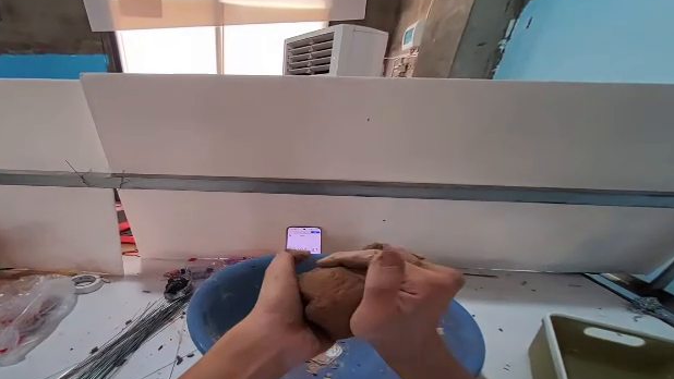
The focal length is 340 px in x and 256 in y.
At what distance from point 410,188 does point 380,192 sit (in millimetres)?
63

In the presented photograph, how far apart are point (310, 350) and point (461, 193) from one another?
0.615 m

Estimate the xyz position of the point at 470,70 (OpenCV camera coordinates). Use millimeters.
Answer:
(636, -773, 2241)

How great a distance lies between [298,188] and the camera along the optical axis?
26.63 inches

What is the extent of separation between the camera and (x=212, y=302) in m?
0.420

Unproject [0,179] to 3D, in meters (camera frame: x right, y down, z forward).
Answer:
(-0.658, -0.042, 0.559)

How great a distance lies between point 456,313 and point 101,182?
69.4 cm

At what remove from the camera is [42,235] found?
648 mm

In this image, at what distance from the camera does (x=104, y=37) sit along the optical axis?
3.739 meters

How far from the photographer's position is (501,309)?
739 mm

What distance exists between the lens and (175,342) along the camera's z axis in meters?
0.458

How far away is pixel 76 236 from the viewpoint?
0.648 metres

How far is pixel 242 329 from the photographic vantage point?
229 mm

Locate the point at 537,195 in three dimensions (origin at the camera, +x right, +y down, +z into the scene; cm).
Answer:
(39.7, 3.1, 83.5)

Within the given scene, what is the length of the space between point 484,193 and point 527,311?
335 mm

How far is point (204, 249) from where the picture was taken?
830 millimetres
